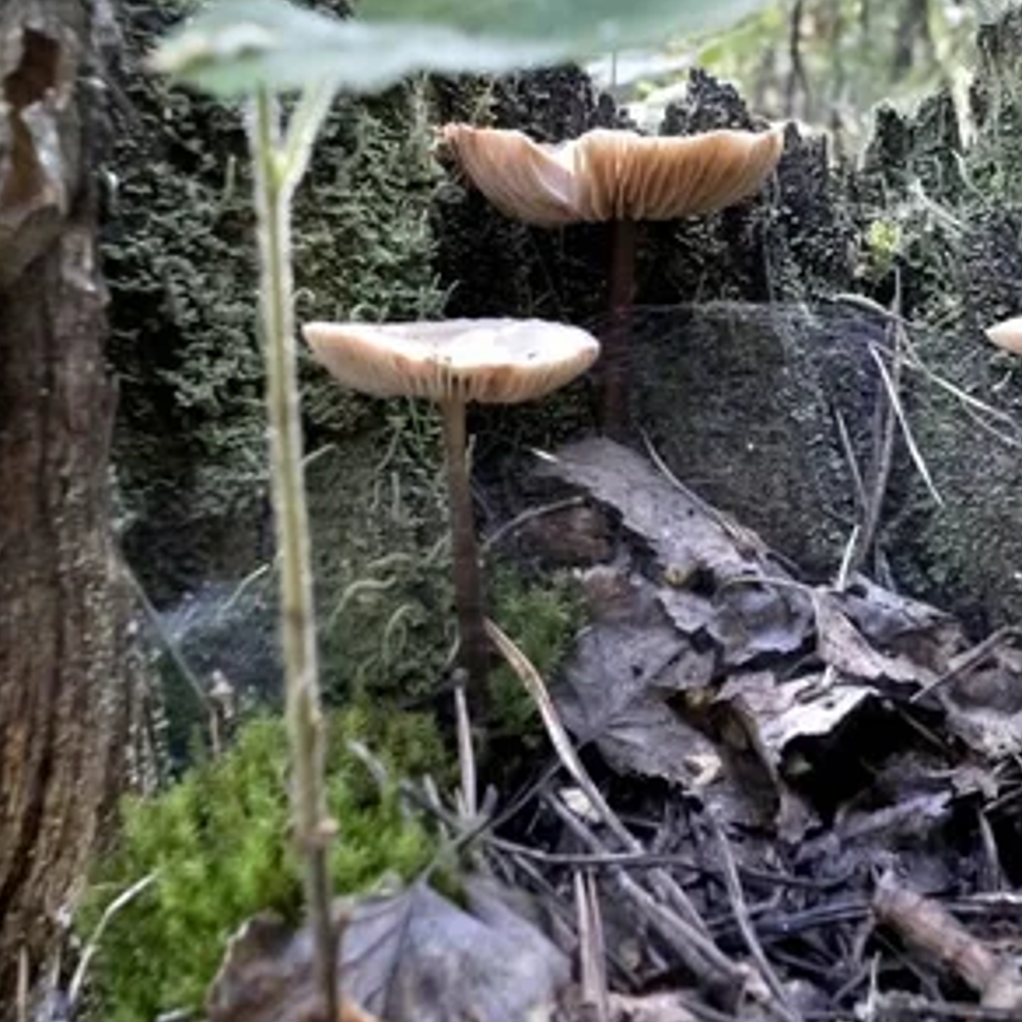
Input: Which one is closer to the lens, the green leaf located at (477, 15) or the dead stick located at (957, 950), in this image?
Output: the green leaf
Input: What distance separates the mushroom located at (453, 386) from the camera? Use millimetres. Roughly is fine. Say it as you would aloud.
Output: four hundred two millimetres
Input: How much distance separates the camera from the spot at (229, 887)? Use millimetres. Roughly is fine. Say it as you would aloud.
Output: three hundred forty millimetres
